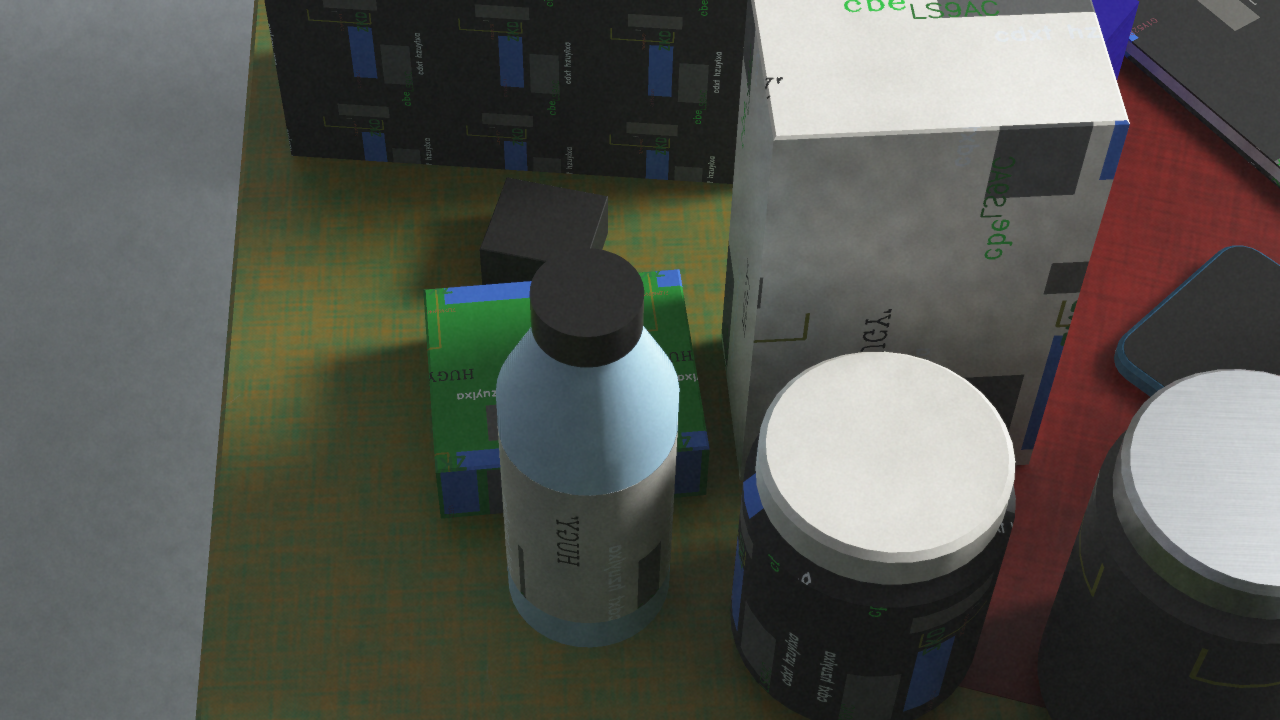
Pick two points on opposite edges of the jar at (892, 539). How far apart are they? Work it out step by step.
Actual size: about 7.3 cm
Opposite edges: (739, 524), (1004, 551)
Size in pixels = sqrt((1004 - 739)^2 + (551 - 524)^2) = 266 px
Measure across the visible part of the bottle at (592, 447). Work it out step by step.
Actual size: about 4.9 cm
Opposite edges: (499, 447), (676, 447)
Size in pixels = 676 - 499 = 177 px
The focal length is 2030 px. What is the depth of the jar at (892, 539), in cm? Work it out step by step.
Distance = focal length * actual size / size in pixels = 2030 * 7.3 / 266 = 55.7 cm
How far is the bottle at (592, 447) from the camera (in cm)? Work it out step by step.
Distance = focal length * actual size / size in pixels = 2030 * 4.9 / 177 = 56.2 cm
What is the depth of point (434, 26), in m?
0.692
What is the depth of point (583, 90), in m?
0.712
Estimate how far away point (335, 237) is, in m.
0.727
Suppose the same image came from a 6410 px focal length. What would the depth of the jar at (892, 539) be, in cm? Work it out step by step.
Distance = focal length * actual size / size in pixels = 6410 * 7.3 / 266 = 175.9 cm
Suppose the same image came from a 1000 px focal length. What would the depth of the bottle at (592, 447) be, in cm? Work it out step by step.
Distance = focal length * actual size / size in pixels = 1000 * 4.9 / 177 = 27.7 cm
